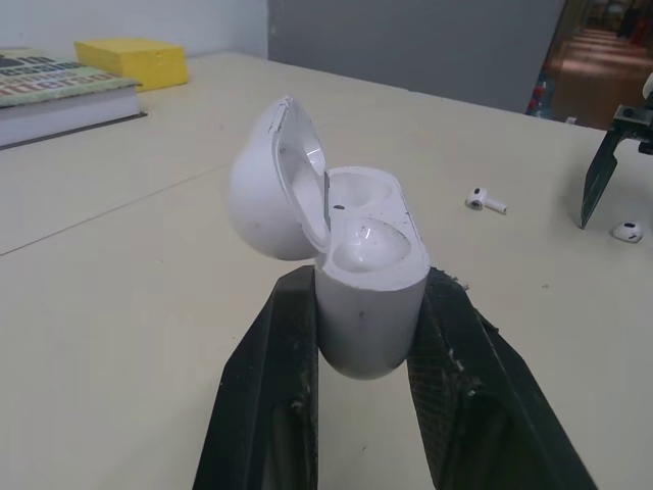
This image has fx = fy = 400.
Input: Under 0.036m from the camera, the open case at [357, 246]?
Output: No.
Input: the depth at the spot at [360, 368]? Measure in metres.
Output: I'd estimate 0.077m.
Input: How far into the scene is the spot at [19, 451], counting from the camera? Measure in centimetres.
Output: It's roughly 14.1cm from the lens.
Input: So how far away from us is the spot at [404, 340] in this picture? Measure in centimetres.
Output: Roughly 7.5cm.
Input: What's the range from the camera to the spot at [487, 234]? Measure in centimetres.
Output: I'd say 27.8cm.
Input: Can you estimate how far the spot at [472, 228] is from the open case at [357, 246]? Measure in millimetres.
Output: That's roughly 233mm.
